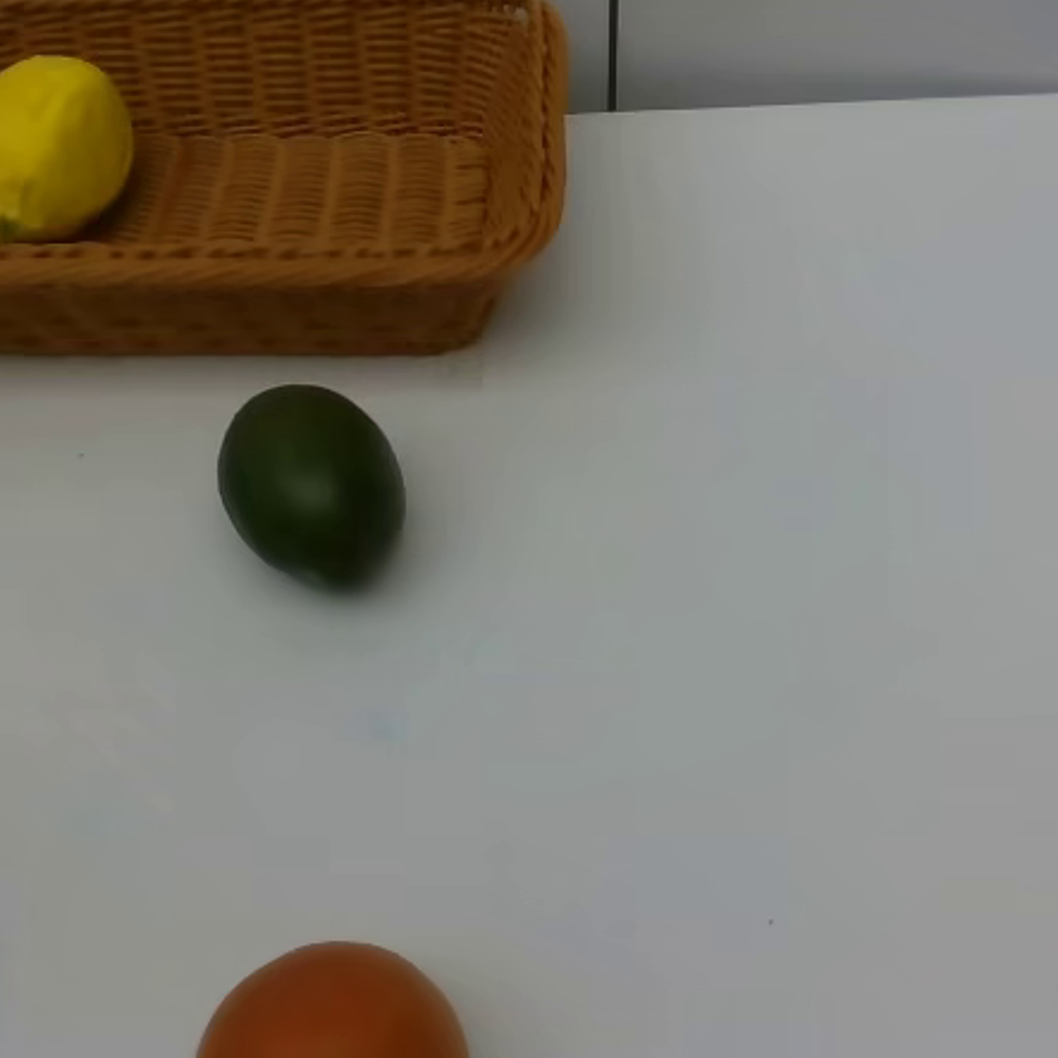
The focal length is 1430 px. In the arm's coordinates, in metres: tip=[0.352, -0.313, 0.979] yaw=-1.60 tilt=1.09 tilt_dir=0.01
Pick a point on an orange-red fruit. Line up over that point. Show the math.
Orange-red fruit: at (335, 1013)
Where the gripper would land: below the image
Offset right in the image ≈ -0.054 m
Offset up in the image ≈ 0.070 m
Image right, in the arm's axes = (cos(yaw), sin(yaw)) = (cos(-1.60), sin(-1.60)) = (-0.029, -1.000)
Image up, in the arm's axes = (-sin(yaw), cos(yaw)) = (1.000, -0.029)
Move = offset right × image right + offset up × image up = -0.054 × (-0.029, -1.000) + 0.070 × (1.000, -0.029) = (0.072, 0.052) m
New position = tip + move = (0.352, -0.313) + (0.072, 0.052) = (0.424, -0.261) m
Length of the move = √(0.072² + 0.052²) = 0.089 m
Lined up to begin with (within 0.02 m)? 0.089 ≥ 0.02, so no
